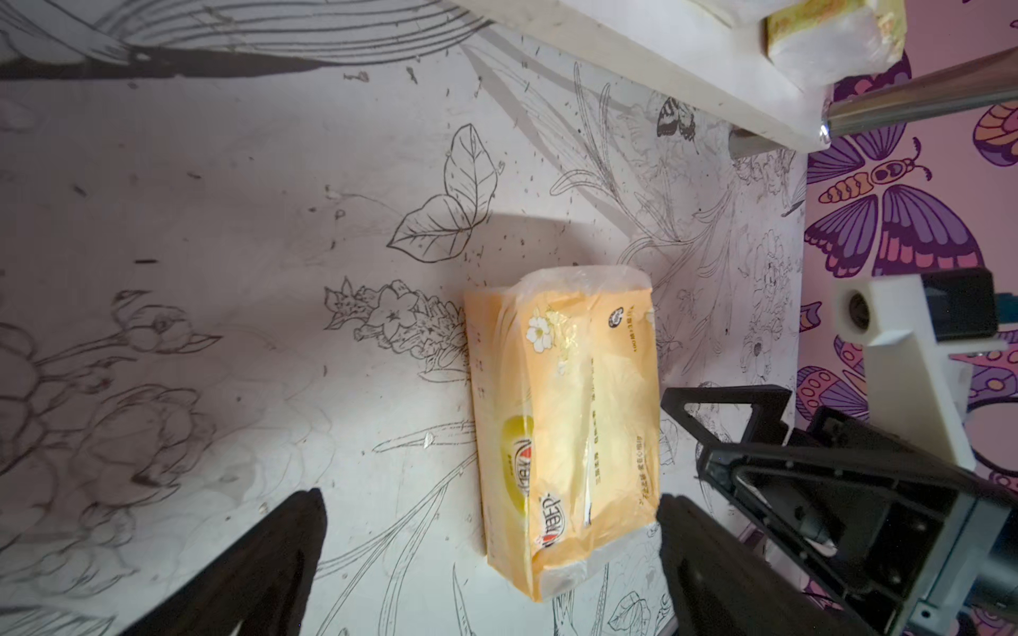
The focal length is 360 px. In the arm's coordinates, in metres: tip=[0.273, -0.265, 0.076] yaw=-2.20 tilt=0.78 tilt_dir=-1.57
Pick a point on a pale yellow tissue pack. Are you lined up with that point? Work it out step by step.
Pale yellow tissue pack: pixel (563, 354)
Spot straight below the gripper: (396, 440)
Error right in the image ≈ 0.054 m
Error up in the image ≈ 0.032 m
Image right, in the arm's axes = (cos(yaw), sin(yaw)) = (cos(-2.20), sin(-2.20)) = (-0.589, -0.808)
Image up, in the arm's axes = (-sin(yaw), cos(yaw)) = (0.808, -0.589)
Move = error right × image right + error up × image up = 0.054 × (-0.589, -0.808) + 0.032 × (0.808, -0.589) = (-0.006, -0.062) m
Target = tip + move = (0.273, -0.265) + (-0.006, -0.062) = (0.267, -0.327) m
Length of the move = √((-0.006)² + (-0.062)²) = 0.062 m
Lined up (within 0.02 m)? 0.062 ≥ 0.02, so no
